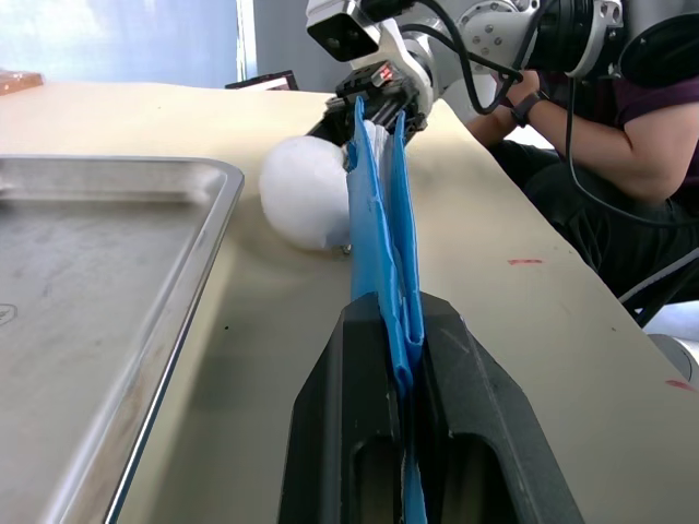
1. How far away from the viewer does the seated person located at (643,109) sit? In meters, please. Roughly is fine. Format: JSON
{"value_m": 0.69}
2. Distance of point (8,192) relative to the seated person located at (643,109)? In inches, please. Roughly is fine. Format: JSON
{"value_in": 33}
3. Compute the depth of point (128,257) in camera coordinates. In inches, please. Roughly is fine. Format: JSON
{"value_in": 9}
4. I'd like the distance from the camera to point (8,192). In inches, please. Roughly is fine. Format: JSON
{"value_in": 11}
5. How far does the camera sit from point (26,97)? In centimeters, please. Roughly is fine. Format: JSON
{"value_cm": 54}
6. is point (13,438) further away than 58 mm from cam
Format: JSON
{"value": true}
